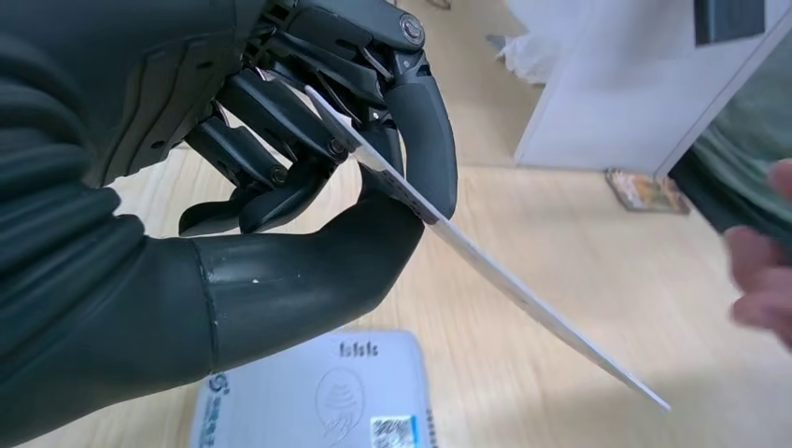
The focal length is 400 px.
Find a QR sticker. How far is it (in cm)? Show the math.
Position in the image: (394, 431)
Edges: (371, 432), (416, 432)
Apparent size = 416 - 371 = 45 px
Physical size ≈ 2.2 cm
Distance = focal length * physical size / apparent size = 400 * 2.2 / 45 = 19.6 cm
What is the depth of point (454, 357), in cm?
25.8
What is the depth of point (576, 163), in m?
0.413
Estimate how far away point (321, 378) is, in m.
0.210
